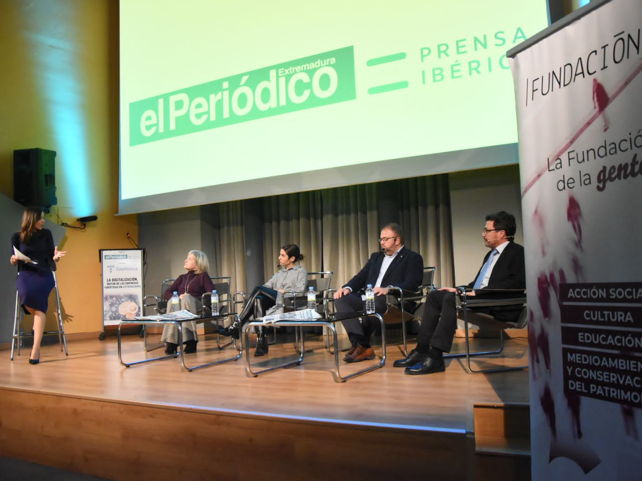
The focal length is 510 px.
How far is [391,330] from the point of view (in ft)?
16.6

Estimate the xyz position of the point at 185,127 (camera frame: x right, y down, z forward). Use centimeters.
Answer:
(-143, -119, 544)

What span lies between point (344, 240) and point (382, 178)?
123 cm

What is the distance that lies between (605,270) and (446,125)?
9.65ft

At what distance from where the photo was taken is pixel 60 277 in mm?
6099

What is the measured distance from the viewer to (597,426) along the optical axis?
1.31 metres

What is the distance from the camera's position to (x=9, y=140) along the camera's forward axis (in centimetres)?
579

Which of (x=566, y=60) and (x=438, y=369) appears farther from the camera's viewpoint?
(x=438, y=369)

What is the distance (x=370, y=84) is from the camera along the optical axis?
14.3 ft

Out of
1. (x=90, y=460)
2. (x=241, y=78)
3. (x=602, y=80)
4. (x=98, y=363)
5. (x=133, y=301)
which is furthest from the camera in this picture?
(x=133, y=301)

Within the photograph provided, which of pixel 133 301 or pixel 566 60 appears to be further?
pixel 133 301

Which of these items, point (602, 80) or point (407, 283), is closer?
point (602, 80)

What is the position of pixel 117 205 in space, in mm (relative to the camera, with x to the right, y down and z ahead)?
(-2674, -465, 6833)

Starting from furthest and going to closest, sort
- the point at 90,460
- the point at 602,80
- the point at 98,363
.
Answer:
the point at 98,363, the point at 90,460, the point at 602,80

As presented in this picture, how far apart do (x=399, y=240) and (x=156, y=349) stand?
2680mm

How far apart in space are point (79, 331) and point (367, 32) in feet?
15.7

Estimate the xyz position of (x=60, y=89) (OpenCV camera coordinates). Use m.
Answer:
(-3.15, -1.84, 6.32)

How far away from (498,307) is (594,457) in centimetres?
176

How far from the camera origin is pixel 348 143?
14.7 feet

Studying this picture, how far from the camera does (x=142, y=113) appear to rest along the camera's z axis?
5870 mm

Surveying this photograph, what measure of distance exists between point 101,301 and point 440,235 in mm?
4311

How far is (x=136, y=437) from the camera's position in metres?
2.50

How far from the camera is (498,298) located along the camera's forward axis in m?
2.96
